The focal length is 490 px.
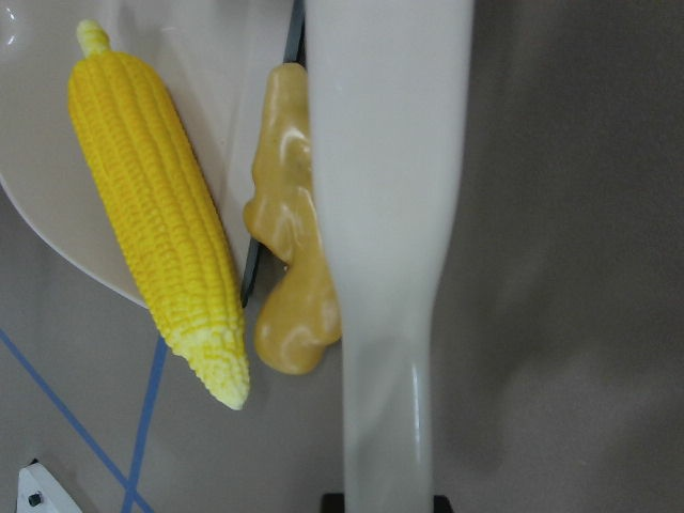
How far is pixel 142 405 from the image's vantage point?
1.119 feet

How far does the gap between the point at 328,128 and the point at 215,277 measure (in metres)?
0.13

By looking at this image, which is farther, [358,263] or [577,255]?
[577,255]

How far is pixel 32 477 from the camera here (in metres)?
0.44

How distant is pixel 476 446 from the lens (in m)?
0.20

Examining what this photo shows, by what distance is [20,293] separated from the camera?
0.43 m

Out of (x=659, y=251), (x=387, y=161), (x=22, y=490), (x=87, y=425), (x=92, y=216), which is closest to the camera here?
(x=387, y=161)

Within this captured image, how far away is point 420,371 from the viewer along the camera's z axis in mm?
122

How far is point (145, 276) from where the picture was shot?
0.738 feet

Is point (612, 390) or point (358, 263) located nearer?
point (358, 263)

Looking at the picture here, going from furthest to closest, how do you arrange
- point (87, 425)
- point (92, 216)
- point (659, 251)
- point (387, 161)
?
point (87, 425) > point (92, 216) > point (659, 251) > point (387, 161)

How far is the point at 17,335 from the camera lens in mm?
443

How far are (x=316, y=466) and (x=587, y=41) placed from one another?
8.71 inches

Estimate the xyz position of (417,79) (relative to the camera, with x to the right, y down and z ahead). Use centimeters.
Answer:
(1.7, -3.9, 11.0)

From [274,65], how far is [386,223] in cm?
14.3

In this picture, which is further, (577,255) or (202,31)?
(202,31)

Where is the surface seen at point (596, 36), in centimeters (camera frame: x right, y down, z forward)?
(7.9, -6.8, 15.4)

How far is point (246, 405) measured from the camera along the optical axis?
0.912 feet

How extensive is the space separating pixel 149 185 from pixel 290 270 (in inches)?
3.01

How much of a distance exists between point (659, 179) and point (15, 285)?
1.563ft

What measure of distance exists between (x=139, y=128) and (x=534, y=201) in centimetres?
17.6

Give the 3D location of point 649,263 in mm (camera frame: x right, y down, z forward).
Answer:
(96, 3, 155)

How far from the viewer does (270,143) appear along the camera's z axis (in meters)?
0.20
